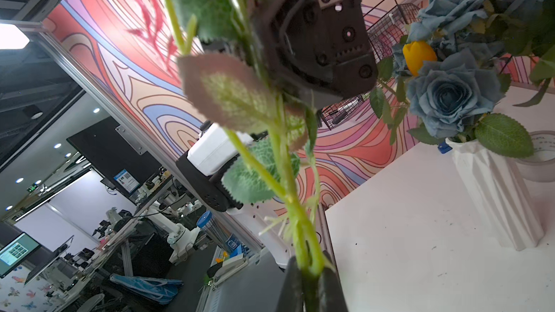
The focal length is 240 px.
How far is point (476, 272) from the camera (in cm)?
44.3
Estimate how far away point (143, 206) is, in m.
0.849
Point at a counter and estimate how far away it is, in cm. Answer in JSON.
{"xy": [463, 287], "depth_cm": 43.8}
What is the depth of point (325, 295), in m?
0.071
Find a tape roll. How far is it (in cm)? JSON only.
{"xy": [549, 154], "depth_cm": 48.6}
